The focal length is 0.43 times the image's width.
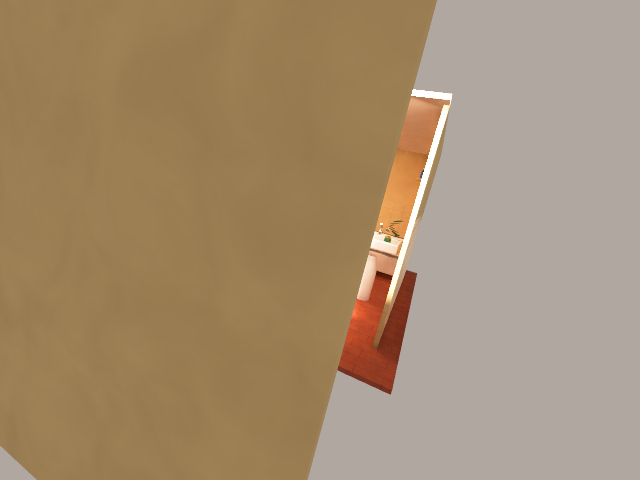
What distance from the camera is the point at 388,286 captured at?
5.28 m

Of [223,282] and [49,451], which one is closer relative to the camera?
[223,282]

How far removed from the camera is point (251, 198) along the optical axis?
2.395ft

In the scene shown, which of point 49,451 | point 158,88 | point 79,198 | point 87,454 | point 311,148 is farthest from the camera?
point 49,451

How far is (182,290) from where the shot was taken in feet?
2.83

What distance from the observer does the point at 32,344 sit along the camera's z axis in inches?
48.45

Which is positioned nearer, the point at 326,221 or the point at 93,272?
the point at 326,221

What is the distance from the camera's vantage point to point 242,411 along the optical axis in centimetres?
83.7

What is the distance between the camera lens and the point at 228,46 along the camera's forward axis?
2.287ft

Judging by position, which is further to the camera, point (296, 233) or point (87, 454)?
point (87, 454)

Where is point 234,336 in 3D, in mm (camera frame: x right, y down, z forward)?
(-243, 274, 811)

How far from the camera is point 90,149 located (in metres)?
0.93

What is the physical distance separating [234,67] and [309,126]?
25.3cm

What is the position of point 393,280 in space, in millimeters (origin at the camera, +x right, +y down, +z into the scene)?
(767, 423, 2982)

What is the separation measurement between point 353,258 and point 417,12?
49.8 cm

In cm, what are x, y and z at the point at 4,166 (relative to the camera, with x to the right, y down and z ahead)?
(-124.6, -29.0, 112.8)

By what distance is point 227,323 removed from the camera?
81.4 cm

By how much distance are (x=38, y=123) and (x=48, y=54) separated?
23.4cm

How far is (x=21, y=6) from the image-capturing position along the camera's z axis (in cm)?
96.2

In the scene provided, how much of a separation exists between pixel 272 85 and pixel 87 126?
68.6cm

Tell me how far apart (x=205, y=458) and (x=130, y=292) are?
0.59 metres

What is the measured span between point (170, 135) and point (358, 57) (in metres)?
0.55

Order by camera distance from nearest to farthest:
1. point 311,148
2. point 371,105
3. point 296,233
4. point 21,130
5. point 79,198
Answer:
point 371,105 < point 311,148 < point 296,233 < point 79,198 < point 21,130
